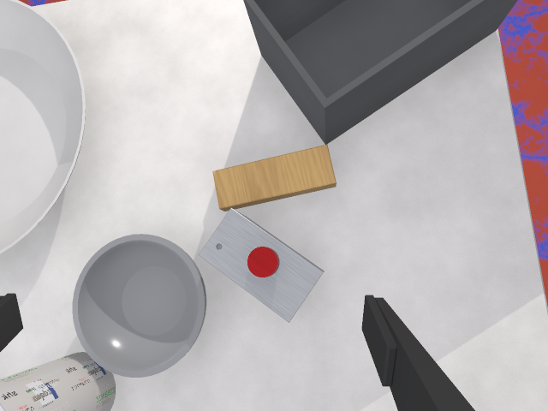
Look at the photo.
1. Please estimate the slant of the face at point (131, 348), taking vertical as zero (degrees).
Roughly 46°.
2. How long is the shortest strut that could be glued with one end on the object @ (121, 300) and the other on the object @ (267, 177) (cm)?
Roughly 4.6 cm.
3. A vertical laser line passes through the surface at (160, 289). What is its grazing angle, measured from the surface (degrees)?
Roughly 90°.
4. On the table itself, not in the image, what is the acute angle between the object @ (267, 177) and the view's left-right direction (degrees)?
Roughly 11°.
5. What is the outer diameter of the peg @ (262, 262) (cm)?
Roughly 2.2 cm.
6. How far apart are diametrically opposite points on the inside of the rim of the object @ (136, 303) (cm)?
Roughly 10.6 cm.
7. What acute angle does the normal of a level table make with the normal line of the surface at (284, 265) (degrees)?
Roughly 0°.
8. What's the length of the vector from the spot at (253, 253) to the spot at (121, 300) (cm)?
Roughly 15.5 cm.
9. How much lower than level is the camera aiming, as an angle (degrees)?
Roughly 79°.
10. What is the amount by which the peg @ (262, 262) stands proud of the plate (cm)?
Roughly 1.2 cm.
